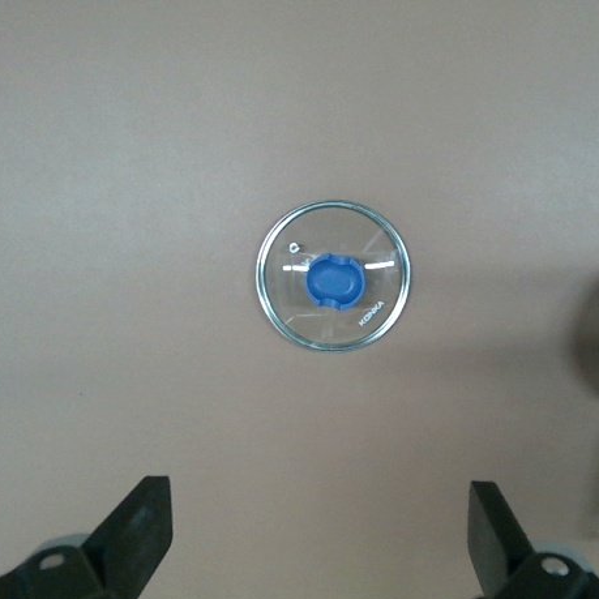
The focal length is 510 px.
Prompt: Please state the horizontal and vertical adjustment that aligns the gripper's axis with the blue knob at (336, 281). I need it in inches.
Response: left: 0.3, up: 2.7

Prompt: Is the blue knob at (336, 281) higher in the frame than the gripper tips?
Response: yes

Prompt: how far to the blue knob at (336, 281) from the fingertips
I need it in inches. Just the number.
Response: 14.4

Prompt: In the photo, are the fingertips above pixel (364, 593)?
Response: yes

